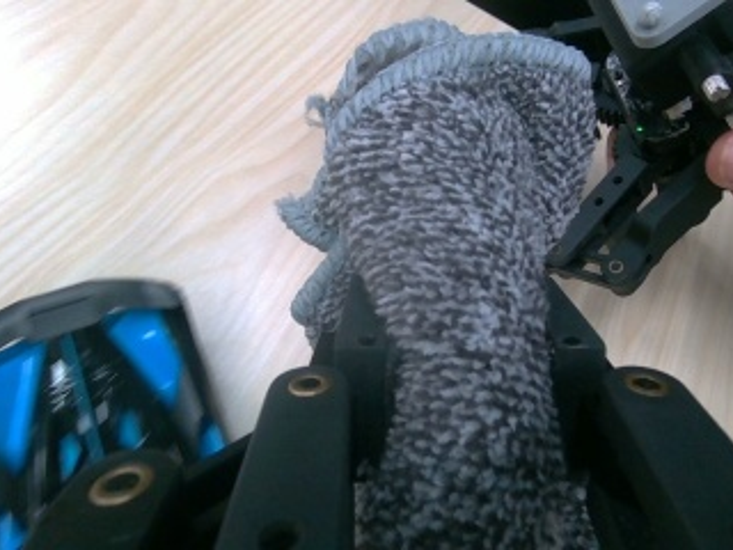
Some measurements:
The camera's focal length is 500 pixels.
1. depth from camera for the spot at pixel (688, 207)
Reply in plain English.
Close to 16.4 centimetres.
2. Can you tell how far the spot at pixel (193, 303) is from the camera? Reply in plain English.
Its depth is about 19.7 centimetres.
3. Is the separation between the spot at pixel (19, 95) and the camera under 9 centimetres? (yes/no)
No.
